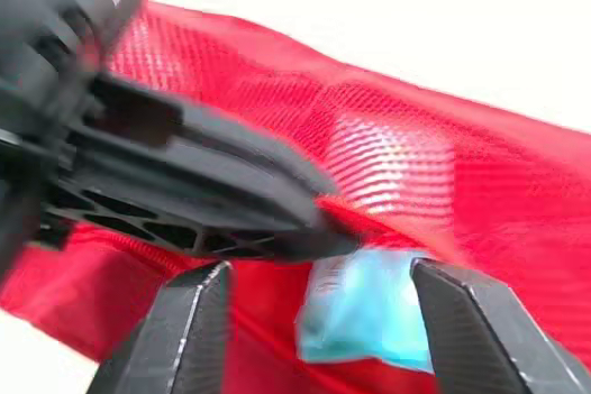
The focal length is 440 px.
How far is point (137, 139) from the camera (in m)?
0.099
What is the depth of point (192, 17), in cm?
22.4
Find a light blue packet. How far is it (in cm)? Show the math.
Location: (364, 314)
Edges: (364, 358), (367, 248)
Size in the image = sqrt((367 - 364)^2 + (358 - 248)^2) = 110 px
True size: about 3.3 cm
Depth = focal length * true size / size in the image = 440 * 3.3 / 110 = 13.2 cm
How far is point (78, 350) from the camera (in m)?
0.160
